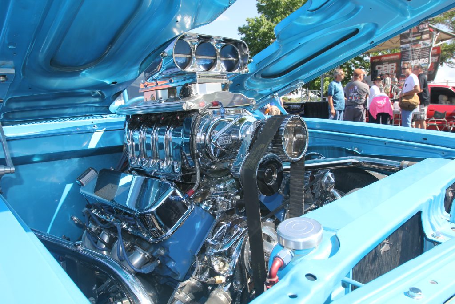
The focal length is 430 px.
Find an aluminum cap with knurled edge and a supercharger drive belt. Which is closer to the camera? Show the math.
Aluminum cap with knurled edge: pixel (300, 233), depth ≈ 86.8 cm
Supercharger drive belt: pixel (255, 193), depth ≈ 111.6 cm
Compare the depths: 86.8 < 111.6
Closer: aluminum cap with knurled edge
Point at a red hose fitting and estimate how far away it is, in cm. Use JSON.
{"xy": [273, 272], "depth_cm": 84.6}
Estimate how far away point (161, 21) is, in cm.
126.8
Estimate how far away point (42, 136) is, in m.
1.615
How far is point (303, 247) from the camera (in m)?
0.860
